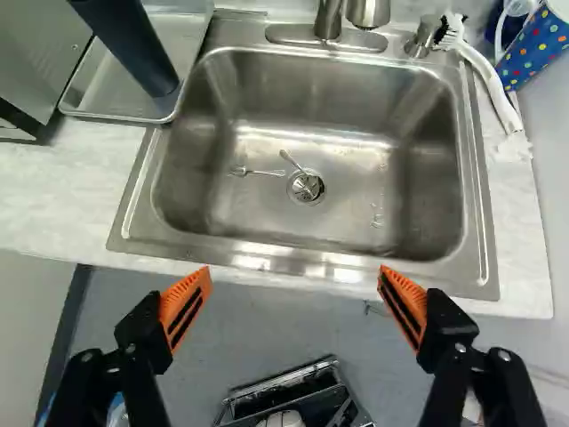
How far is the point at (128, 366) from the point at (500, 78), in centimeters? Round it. Approx. 67 centimeters.
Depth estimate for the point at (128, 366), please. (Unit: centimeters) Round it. Approx. 10 centimeters.
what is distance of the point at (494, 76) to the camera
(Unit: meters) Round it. Approx. 0.40 meters.
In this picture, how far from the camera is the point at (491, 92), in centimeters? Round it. Approx. 40 centimeters.
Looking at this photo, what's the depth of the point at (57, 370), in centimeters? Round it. Approx. 102 centimeters.
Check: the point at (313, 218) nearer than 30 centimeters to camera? No.
